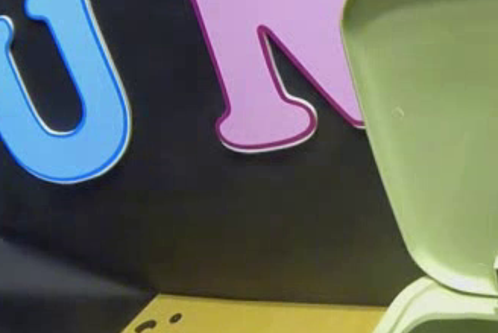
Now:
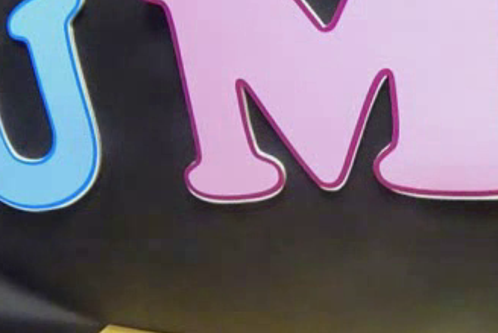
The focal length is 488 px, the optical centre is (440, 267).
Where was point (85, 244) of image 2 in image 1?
[126, 212]
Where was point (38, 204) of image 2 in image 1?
[74, 176]
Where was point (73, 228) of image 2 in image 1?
[112, 198]
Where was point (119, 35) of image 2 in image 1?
[135, 3]
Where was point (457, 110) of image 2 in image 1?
hidden
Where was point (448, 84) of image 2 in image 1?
hidden
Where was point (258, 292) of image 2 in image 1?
[304, 246]
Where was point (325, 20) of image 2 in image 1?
out of view
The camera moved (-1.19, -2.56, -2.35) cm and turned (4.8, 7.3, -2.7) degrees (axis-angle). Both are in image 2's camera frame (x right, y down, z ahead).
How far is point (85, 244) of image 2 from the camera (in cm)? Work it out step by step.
In image 1: (126, 212)
Lens distortion: too large to triangulate
Depth by eye ≈ 53.4 cm
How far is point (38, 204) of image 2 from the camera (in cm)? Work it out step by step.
In image 1: (74, 176)
Lens distortion: too large to triangulate
Depth by eye ≈ 46.2 cm
